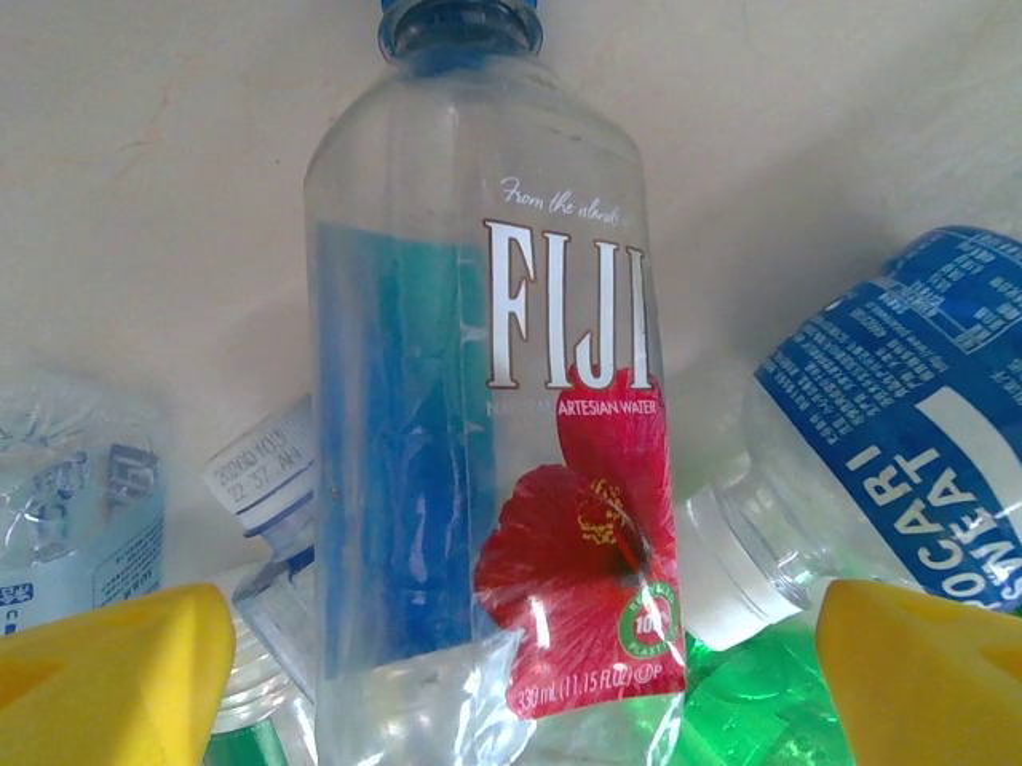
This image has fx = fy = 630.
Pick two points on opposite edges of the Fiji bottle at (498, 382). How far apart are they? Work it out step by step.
Actual size: about 5.8 cm
Edges: (314, 387), (661, 379)
Size in pixels = sqrt((661 - 314)^2 + (387 - 379)^2) = 347 px
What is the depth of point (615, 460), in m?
0.10
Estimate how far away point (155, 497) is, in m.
0.18
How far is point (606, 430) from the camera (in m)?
0.10
